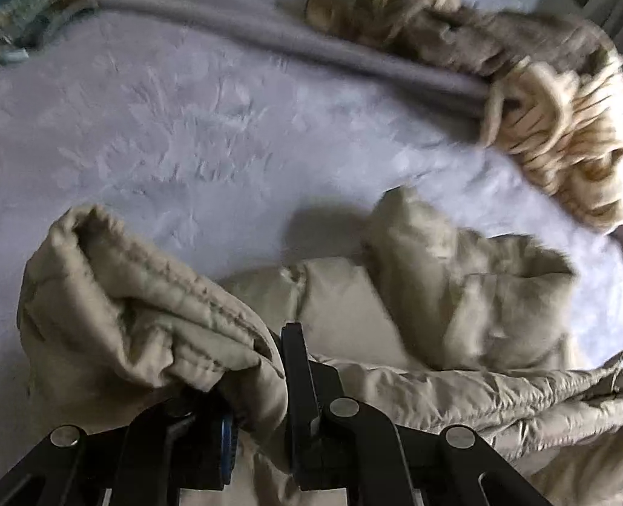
Which object lies further away from the lens, point 507,321 or point 459,12?
Answer:
point 459,12
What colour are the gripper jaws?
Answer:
Black
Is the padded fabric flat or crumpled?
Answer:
The padded fabric is crumpled and bunched up.
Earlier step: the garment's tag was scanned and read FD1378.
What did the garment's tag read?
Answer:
The garment's tag read FD1378.
Is point 209,367 at a shallower depth than point 478,179?
Answer:
yes
Let me know the depth of the beige jacket at 430,304. Use centimetres.
Answer:
23.6
which of point 191,302 and point 562,218 does the camera see from farther away
Answer:
point 562,218
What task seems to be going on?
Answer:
Handling or folding a garment
